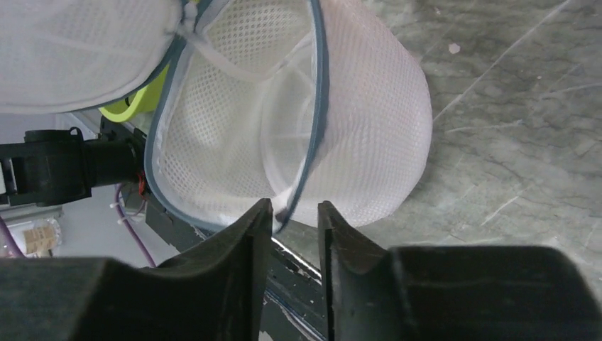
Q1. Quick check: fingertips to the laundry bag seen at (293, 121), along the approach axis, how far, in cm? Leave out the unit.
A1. 11.8

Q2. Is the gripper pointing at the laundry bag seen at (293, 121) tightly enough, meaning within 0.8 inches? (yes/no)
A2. No.

